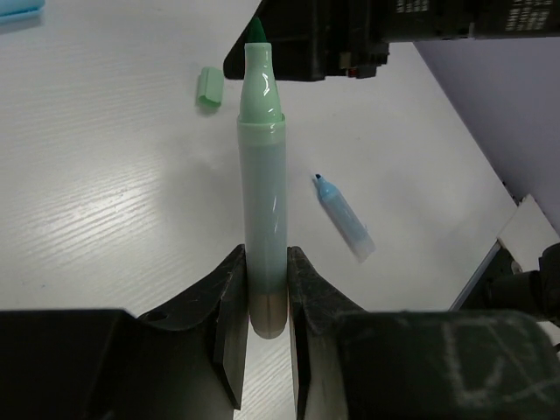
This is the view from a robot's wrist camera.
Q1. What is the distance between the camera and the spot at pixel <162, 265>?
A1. About 26.4 centimetres.

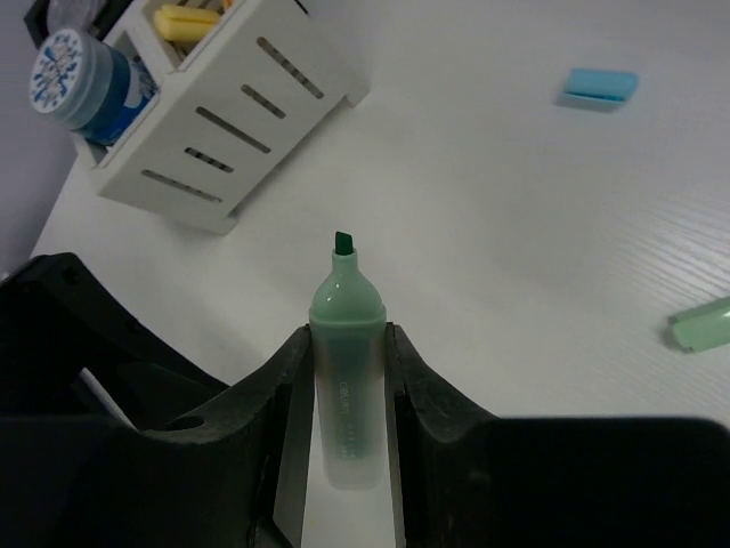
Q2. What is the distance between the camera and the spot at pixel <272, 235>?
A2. About 40.3 centimetres.

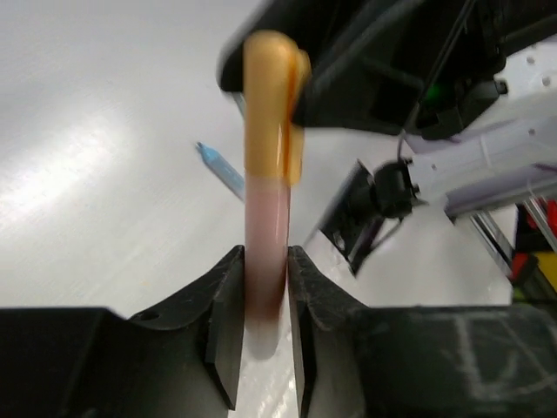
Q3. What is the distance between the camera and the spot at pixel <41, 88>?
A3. About 38.1 centimetres.

